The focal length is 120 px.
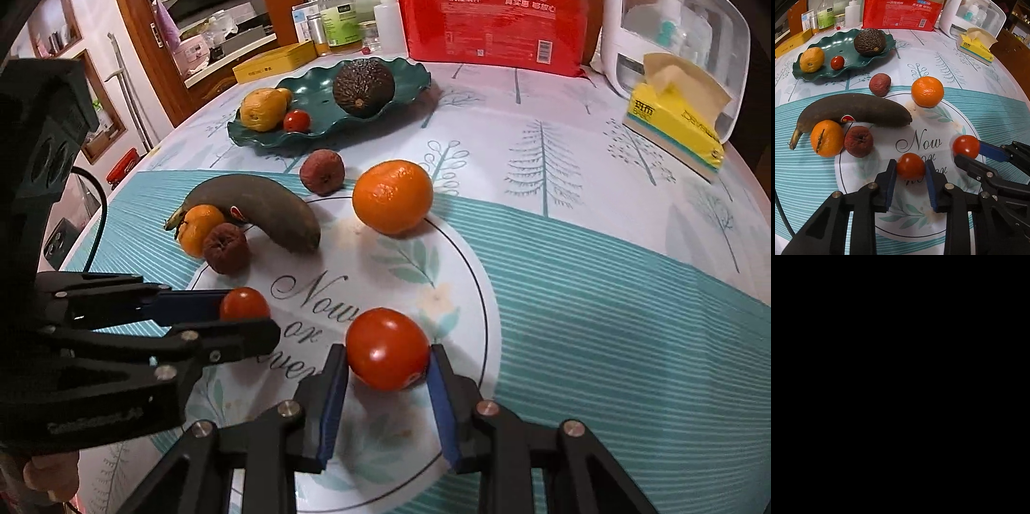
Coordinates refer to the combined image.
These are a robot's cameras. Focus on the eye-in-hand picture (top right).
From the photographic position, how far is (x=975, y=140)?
0.409 ft

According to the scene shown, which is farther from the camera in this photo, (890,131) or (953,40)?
(953,40)

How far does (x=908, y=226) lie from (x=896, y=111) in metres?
0.127

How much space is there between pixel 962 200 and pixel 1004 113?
26.6 cm

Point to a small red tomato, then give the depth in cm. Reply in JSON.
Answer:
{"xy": [910, 164], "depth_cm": 10.4}

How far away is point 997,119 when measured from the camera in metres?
0.190

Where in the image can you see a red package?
(901,13)

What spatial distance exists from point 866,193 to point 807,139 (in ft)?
0.390

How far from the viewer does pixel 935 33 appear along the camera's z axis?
37.2 cm

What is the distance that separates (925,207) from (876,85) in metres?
0.155

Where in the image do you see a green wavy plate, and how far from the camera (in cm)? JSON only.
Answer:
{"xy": [844, 49], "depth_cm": 21.5}

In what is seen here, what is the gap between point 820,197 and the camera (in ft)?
0.310

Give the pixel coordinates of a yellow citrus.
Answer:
[811, 60]

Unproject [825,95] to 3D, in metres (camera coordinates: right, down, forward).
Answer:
(-0.119, -0.050, 0.156)

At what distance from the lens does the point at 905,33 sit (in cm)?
31.5

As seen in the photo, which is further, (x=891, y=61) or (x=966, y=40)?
(x=966, y=40)

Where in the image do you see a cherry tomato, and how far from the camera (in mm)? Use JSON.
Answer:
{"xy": [837, 62], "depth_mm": 163}

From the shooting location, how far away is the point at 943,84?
0.664 ft

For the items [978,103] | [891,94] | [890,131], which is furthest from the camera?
[978,103]

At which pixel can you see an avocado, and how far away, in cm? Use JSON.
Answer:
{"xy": [869, 42], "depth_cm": 16.7}

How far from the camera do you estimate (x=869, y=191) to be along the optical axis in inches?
2.78

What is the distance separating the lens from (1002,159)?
4.19 inches

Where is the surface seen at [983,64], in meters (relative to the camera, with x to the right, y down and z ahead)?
(0.280, -0.229, 0.312)
